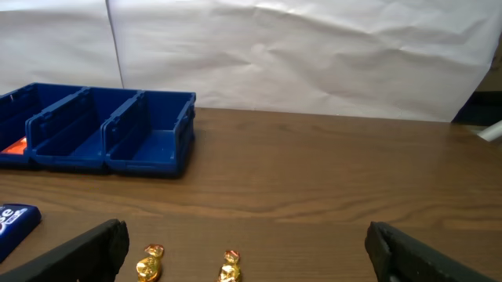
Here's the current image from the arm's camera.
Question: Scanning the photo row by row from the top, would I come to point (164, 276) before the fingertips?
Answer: No.

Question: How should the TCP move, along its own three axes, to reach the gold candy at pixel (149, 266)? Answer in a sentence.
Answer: Go 97 millimeters to the left, 144 millimeters down and 83 millimeters forward.

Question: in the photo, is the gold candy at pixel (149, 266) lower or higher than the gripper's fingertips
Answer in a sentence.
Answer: In the photo, the gold candy at pixel (149, 266) appears lower than the gripper's fingertips.

